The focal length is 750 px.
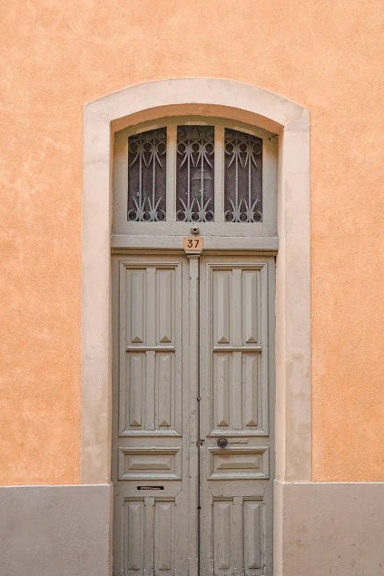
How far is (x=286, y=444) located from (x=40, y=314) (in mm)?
2018

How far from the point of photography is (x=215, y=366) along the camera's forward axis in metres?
5.78

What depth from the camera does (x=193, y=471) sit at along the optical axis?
18.6 ft

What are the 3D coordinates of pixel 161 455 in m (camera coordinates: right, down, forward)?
(-0.23, 1.28, 5.70)

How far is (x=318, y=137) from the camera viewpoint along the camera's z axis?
566cm

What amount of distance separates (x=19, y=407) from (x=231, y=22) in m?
3.23

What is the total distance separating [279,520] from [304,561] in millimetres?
339

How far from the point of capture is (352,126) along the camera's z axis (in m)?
5.67

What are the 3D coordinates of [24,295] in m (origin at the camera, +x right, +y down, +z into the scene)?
(-1.21, 0.05, 5.45)

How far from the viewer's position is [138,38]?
18.4 feet

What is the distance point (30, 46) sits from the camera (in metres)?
5.56

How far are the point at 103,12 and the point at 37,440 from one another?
316 cm

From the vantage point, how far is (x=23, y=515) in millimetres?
5304

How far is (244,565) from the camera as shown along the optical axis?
5.68 m

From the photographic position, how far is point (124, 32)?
5.61 metres

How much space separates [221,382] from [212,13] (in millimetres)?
2769

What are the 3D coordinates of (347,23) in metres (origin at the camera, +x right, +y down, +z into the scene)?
(1.16, -1.99, 5.70)

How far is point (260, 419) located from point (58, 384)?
157 centimetres
